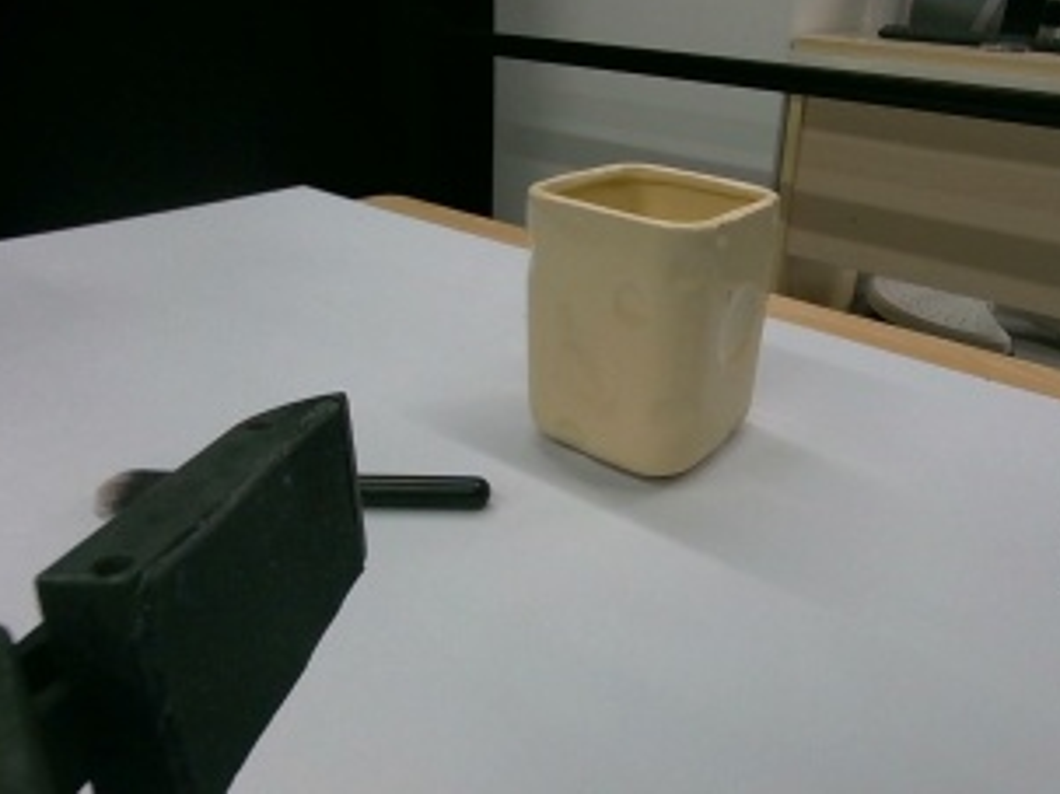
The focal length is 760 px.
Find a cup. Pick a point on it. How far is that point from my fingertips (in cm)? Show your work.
Where the fingertips would meet: at (706, 418), depth ≈ 11.2 cm
Cup: at (655, 260), depth ≈ 26.2 cm
Ahead = object depth − fingertip depth = 26.2 − 11.2 = 15.0 cm
Right of the fingertips ≈ -0.5 cm
Down from the fingertips ≈ -4.5 cm
Total distance = √(ahead² + right² + down²) = √(15.0² + (-0.5)² + (-4.5)²) = 15.7 cm
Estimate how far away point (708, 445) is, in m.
0.315
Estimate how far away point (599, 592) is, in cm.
25.0
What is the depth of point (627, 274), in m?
0.268
